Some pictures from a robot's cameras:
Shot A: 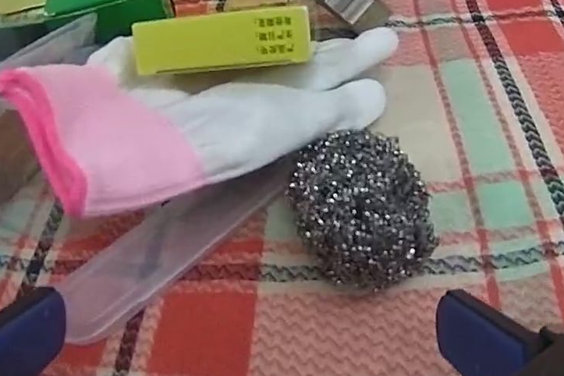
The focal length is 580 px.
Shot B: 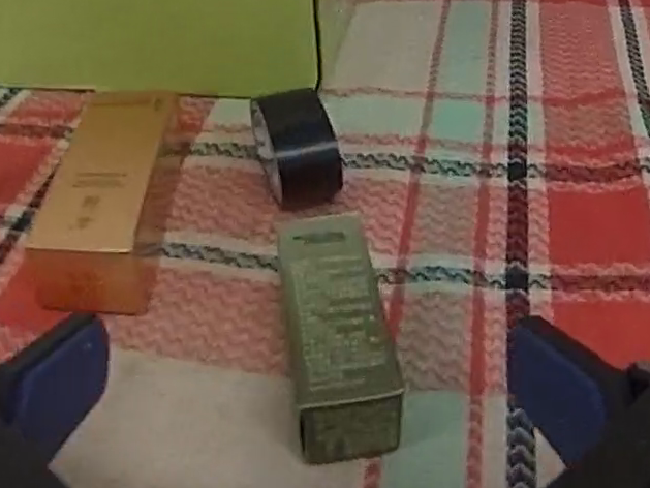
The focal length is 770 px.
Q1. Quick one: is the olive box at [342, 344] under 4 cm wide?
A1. yes

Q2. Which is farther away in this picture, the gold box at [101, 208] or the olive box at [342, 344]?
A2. the gold box

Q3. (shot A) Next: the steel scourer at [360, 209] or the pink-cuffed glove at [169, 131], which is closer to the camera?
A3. the steel scourer

